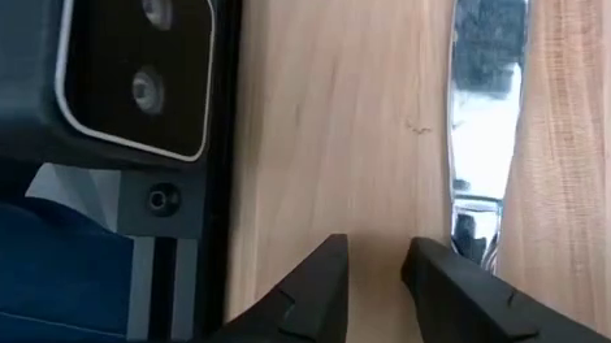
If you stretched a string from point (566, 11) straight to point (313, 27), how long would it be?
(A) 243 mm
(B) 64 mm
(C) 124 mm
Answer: B
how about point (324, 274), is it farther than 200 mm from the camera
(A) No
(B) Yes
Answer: A
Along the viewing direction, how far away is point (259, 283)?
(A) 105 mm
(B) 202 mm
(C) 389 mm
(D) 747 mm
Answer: A
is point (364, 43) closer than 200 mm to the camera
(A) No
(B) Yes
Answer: B
